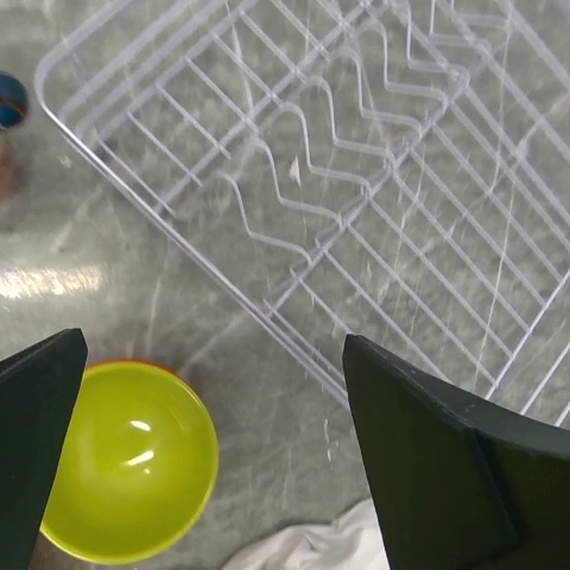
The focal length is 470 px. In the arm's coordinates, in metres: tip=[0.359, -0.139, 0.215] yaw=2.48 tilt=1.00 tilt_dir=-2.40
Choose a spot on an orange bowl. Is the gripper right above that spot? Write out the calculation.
Orange bowl: at (139, 368)
Where the gripper would land: (153, 337)
Offset right in the picture ≈ -0.014 m
Offset up in the picture ≈ -0.018 m
Picture right, in the arm's axes = (cos(yaw), sin(yaw)) = (cos(2.48), sin(2.48)) = (-0.789, 0.614)
Picture up, in the arm's axes = (-sin(yaw), cos(yaw)) = (-0.614, -0.789)
Move = offset right * picture right + offset up * picture up = -0.014 * (-0.789, 0.614) + (-0.018) * (-0.614, -0.789) = (0.022, 0.006) m
Goal = tip + move = (0.359, -0.139) + (0.022, 0.006) = (0.381, -0.133) m
Length of the move = sqrt(0.022^2 + 0.006^2) = 0.023 m
Lined up (within 0.02 m)? 0.023 >= 0.02, so no
